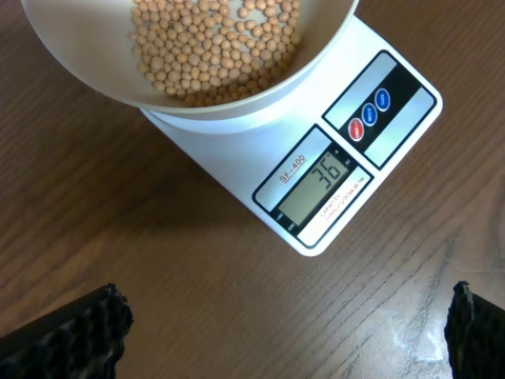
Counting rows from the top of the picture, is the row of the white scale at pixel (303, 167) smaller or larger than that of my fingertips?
Smaller.

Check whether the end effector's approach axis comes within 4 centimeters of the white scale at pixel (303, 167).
Yep

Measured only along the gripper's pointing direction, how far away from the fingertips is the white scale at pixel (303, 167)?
Approx. 14.6 centimeters.

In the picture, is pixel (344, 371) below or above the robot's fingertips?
Below.

